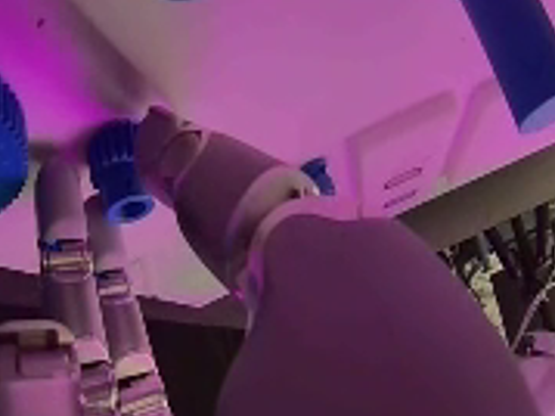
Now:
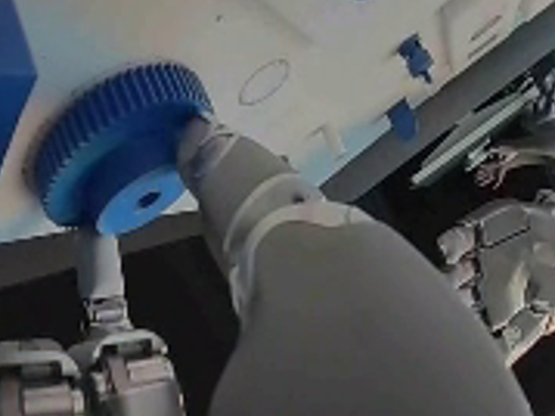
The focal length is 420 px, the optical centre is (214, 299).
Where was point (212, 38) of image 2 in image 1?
[32, 50]
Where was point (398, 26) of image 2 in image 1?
[293, 136]
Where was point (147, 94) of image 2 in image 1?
out of view
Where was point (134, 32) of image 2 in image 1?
out of view
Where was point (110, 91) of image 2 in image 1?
out of view
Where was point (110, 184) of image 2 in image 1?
out of view
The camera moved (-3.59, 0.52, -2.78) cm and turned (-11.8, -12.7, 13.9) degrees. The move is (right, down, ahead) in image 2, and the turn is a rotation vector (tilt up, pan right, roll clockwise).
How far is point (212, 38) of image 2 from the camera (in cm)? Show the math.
Same point in image 1: (32, 50)
Lens distortion: too large to triangulate
Depth ≈ 11.4 cm
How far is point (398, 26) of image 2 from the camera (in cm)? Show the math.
Same point in image 1: (293, 136)
Lens distortion: too large to triangulate
Depth ≈ 17.1 cm
